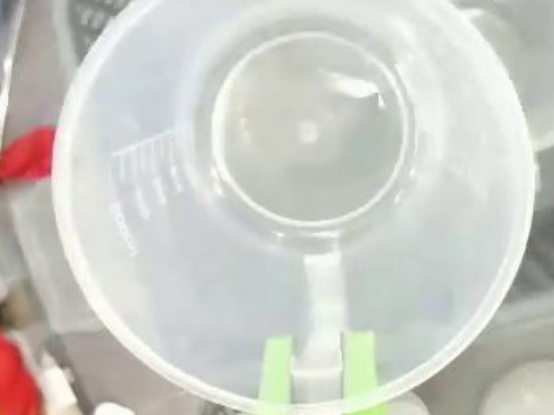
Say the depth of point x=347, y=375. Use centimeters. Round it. 12 centimeters
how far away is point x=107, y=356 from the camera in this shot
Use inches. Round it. 56 inches
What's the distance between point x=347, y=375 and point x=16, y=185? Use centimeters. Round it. 144 centimeters
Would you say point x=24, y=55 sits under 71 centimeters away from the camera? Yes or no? No
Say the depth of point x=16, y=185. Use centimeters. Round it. 139 centimeters
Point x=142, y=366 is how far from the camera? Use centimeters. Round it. 140 centimeters
